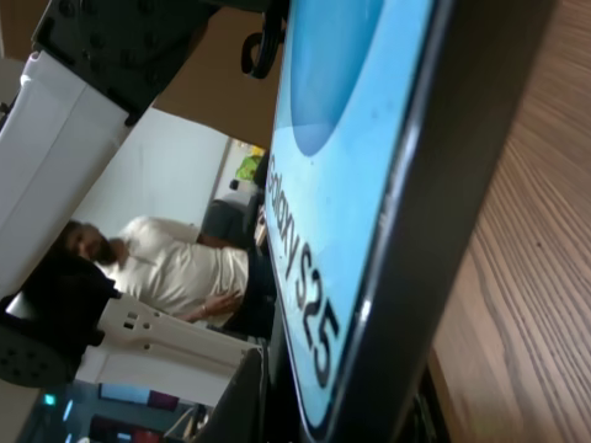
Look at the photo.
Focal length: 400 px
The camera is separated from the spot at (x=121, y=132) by 219 millimetres.
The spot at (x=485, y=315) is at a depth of 409 millimetres.
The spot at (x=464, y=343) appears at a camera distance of 427 millimetres.
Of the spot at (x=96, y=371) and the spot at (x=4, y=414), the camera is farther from the spot at (x=4, y=414).
